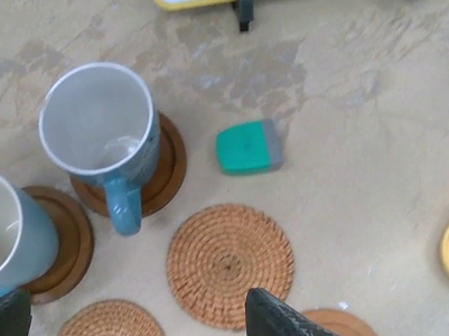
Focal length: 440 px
The approach-axis offset between the TCP and the woven round coaster at (228, 250) is 16 cm.
The distance from the fingertips to the dark brown coaster at (69, 267) is 25 cm.
For the fingers to line up with the woven round coaster at (228, 250), the hand should shift 7 cm right.
